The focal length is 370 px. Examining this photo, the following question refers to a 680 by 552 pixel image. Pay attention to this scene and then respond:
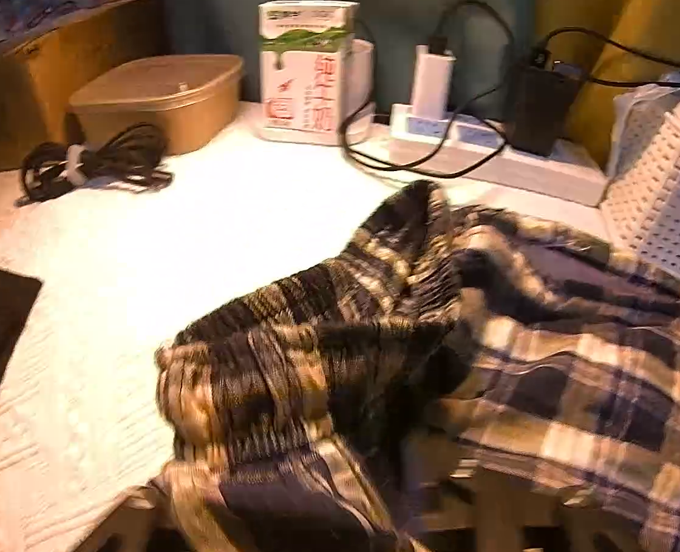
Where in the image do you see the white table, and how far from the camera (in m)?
[129,265], 0.200 m

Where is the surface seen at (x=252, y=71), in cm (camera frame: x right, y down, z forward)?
(-8.8, -20.1, 32.3)

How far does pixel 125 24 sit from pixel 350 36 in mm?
261

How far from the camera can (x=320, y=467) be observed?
0.071 meters

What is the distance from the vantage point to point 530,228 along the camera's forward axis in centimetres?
13.1

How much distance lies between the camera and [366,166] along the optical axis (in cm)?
26.9

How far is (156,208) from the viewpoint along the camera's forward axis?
235 mm

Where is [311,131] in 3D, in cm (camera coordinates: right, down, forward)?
(-2.4, -11.5, 28.3)

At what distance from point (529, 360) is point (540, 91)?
0.691 ft

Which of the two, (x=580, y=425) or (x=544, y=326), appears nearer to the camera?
(x=580, y=425)

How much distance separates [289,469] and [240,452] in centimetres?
1.1

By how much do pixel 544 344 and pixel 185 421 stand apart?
117mm

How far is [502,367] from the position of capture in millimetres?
116

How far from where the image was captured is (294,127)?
28.3 cm

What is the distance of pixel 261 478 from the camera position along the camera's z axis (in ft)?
0.223

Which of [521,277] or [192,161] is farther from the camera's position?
[192,161]

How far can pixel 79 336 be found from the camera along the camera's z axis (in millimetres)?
167

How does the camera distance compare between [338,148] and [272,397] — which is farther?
[338,148]
